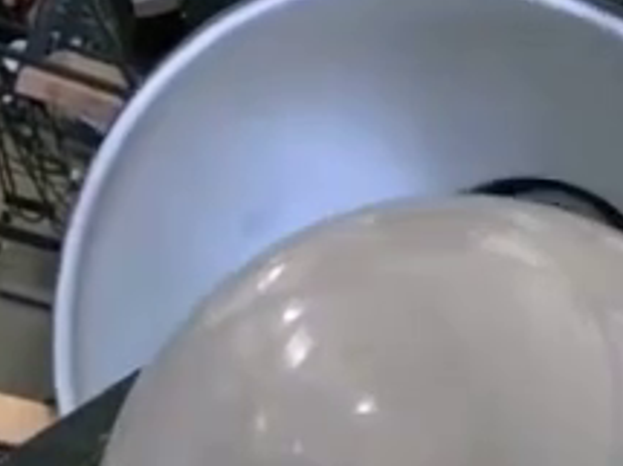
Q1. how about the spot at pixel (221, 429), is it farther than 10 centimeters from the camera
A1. no

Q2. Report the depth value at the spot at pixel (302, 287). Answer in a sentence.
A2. It's roughly 7.8 centimeters from the lens.

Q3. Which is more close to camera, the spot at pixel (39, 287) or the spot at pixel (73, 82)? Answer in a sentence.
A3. It looks like the spot at pixel (73, 82) is nearer.

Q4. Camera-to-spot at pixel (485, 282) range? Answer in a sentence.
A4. I'd estimate 7.5 centimeters.

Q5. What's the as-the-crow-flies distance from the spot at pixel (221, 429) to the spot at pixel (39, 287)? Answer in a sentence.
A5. That's roughly 311.9 centimeters.

